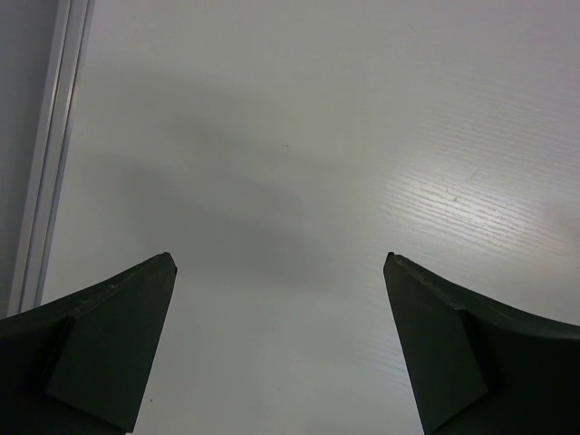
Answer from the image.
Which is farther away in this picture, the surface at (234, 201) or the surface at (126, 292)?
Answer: The surface at (234, 201).
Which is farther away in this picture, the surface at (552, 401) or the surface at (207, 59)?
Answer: The surface at (207, 59).
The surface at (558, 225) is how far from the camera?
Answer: 228mm.
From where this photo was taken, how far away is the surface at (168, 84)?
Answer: 247mm.
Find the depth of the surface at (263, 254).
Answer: 255mm.
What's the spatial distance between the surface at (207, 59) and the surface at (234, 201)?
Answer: 99mm.
